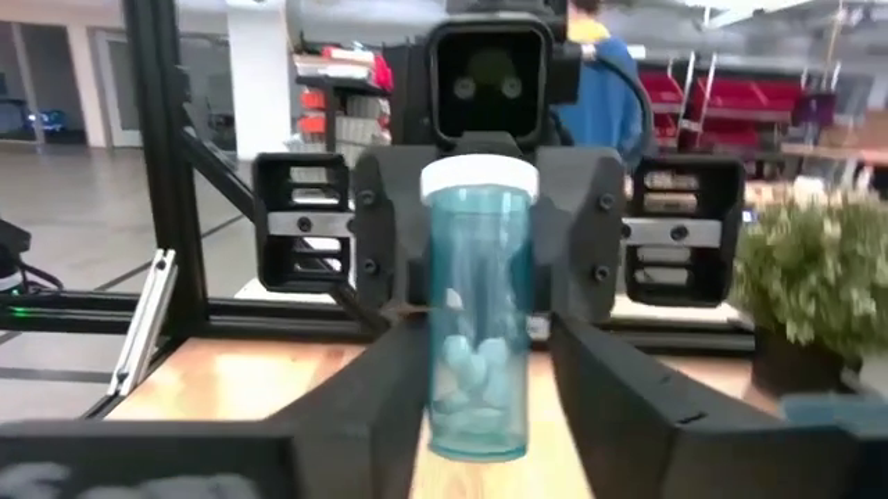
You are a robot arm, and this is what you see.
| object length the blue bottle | 2.5 inches |
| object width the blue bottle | 0.8 inches |
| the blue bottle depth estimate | 3.8 inches |
